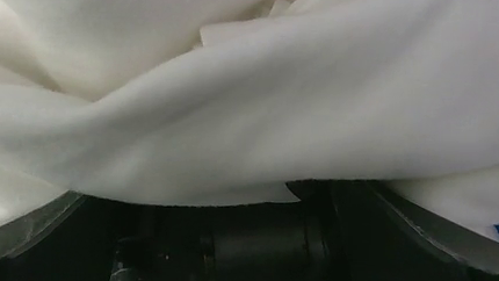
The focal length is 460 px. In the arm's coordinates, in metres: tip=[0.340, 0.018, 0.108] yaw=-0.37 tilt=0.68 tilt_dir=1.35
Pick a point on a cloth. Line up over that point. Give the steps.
Cloth: at (70, 1)
Where the gripper would land: (228, 179)
Offset right in the image ≈ -0.026 m
Offset up in the image ≈ 0.054 m
Image right, in the arm's axes = (cos(yaw), sin(yaw)) = (cos(-0.37), sin(-0.37)) = (0.932, -0.362)
Image up, in the arm's axes = (-sin(yaw), cos(yaw)) = (0.362, 0.932)
Move = offset right * image right + offset up * image up = -0.026 * (0.932, -0.362) + 0.054 * (0.362, 0.932) = (-0.005, 0.060) m
New position = tip + move = (0.340, 0.018) + (-0.005, 0.060) = (0.335, 0.078) m
Distance to move = sqrt((-0.005)^2 + 0.060^2) = 0.060 m
Lined up already (within 0.02 m)? 0.060 >= 0.02, so no
